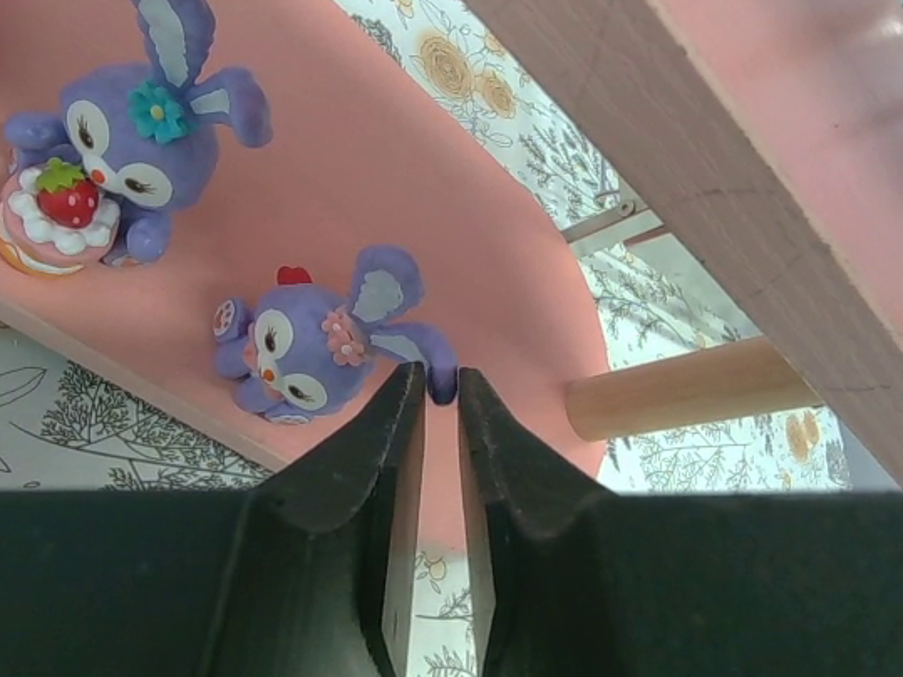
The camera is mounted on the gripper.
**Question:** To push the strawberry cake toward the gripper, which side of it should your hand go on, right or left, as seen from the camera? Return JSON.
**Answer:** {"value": "left"}

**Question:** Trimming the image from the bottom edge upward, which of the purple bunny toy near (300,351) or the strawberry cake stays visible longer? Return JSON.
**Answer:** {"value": "the strawberry cake"}

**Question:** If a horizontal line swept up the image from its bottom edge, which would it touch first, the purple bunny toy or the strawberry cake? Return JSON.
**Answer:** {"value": "the purple bunny toy"}

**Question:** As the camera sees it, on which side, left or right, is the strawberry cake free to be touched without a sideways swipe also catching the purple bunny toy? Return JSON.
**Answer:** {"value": "left"}

